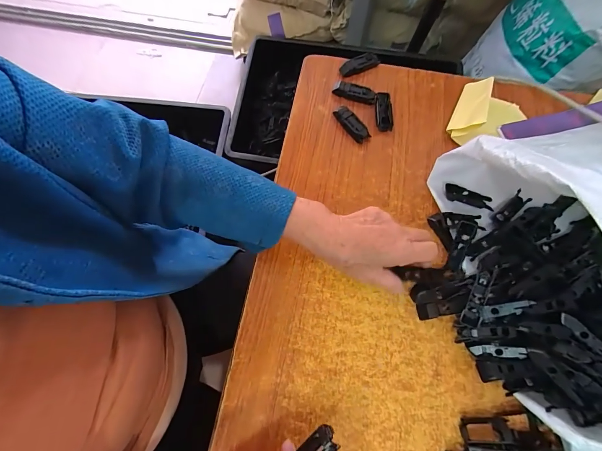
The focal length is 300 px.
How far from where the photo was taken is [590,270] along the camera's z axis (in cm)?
33.5

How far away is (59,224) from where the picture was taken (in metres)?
0.236

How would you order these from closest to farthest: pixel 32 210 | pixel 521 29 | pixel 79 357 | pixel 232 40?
1. pixel 32 210
2. pixel 79 357
3. pixel 521 29
4. pixel 232 40

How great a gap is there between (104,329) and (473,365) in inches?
14.73

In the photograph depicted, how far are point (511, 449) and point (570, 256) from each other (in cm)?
22.0

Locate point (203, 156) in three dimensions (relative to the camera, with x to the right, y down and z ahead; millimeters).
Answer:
(-102, -72, 316)

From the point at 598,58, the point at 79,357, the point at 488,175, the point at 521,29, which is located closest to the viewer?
the point at 79,357

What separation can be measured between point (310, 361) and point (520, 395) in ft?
0.705

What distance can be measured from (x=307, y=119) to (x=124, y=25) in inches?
54.29

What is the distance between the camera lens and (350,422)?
31.7 centimetres

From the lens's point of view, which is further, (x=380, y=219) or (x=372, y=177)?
(x=372, y=177)

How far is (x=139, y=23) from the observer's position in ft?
4.493

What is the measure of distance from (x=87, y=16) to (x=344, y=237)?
5.709ft

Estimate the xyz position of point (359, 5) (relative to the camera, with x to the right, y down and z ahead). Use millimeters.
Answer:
(205, -779, 1076)

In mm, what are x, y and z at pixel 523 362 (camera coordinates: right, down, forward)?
(227, 140, 311)

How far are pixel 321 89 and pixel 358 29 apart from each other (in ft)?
2.886

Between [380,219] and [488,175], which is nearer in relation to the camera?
[380,219]

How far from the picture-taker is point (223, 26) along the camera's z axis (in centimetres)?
139.5

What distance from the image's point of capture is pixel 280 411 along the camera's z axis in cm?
32.0

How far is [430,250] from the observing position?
0.325 metres

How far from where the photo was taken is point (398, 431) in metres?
0.315

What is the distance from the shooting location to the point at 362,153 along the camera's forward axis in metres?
0.436
